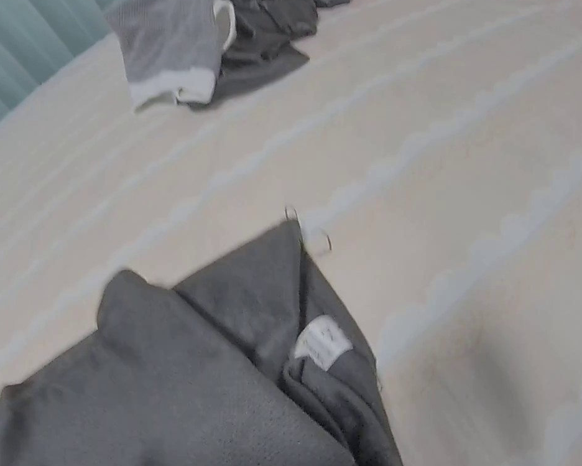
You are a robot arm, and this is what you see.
Point (12, 48) sits ninety-six centimetres from the camera.
The distance from point (12, 48) to point (94, 54) is sixty-four centimetres.
Of point (306, 52) and point (326, 365), the one in front from the camera's view is point (326, 365).
Point (316, 221) appears at a camera distance of nineteen centimetres.
Relative to the camera, point (94, 54) sits at a depth of seventy-eight centimetres.
From where the picture was taken, point (247, 390) is about eleven centimetres away.
The camera sees point (377, 447) at a depth of ten centimetres.
